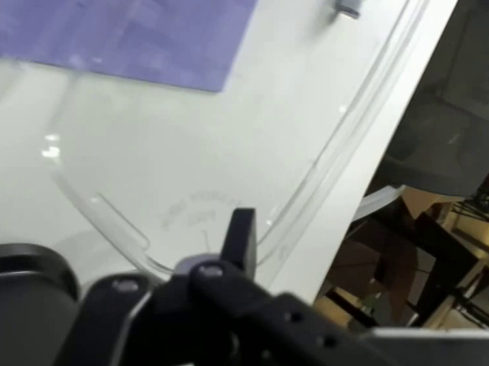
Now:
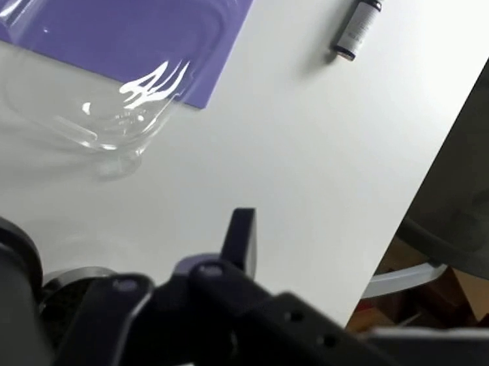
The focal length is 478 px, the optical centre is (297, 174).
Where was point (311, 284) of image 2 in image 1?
[309, 231]
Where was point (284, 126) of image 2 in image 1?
[291, 93]
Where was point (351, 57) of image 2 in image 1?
[355, 15]
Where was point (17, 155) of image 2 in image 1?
[49, 177]
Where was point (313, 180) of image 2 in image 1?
[314, 138]
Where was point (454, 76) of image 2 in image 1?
[433, 15]
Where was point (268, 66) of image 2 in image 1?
[280, 36]
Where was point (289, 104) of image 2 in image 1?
[296, 71]
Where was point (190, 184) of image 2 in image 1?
[210, 167]
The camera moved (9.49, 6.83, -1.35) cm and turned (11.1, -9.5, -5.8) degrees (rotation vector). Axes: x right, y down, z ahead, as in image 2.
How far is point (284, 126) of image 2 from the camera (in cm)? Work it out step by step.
In image 1: (291, 93)
Lens distortion: small
With the camera's turn undone = (291, 93) rotated by (-11.1, 9.5, 5.8) degrees = (374, 190)
Shift in x = 374 - 284 = 90 px
Pixels from centre = 374 - 297 = 77 px
Depth = (focal length · move right - pixels from centre · move ahead) / shift = (478 · 9.49 - 77 · (-1.35)) / 90 = (4536.22 - (-103.95)) / 90 = 4640.17 / 90 = 51.6 cm
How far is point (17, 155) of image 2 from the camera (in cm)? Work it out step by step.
In image 1: (49, 177)
Lens distortion: small
With the camera's turn undone = (49, 177) rotated by (-11.1, 9.5, 5.8) degrees = (136, 247)
Shift in x = 136 - 17 = 119 px
Pixels from centre = 136 - 297 = -161 px
Depth = (focal length · move right - pixels from centre · move ahead) / shift = (478 · 9.49 - (-161) · (-1.35)) / 119 = (4536.22 - 217.35) / 119 = 4318.87 / 119 = 36.3 cm
